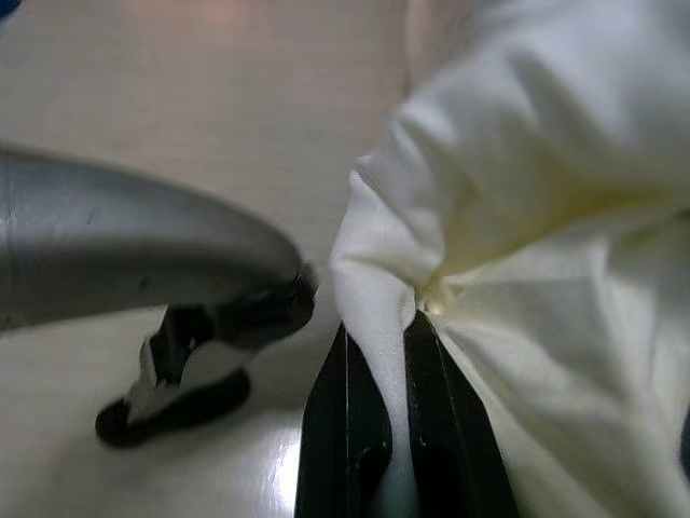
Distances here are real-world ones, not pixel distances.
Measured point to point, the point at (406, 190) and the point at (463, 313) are 1.2 inches apart.
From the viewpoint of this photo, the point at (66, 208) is 7.8 inches away.
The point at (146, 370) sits 15.6 inches from the camera.
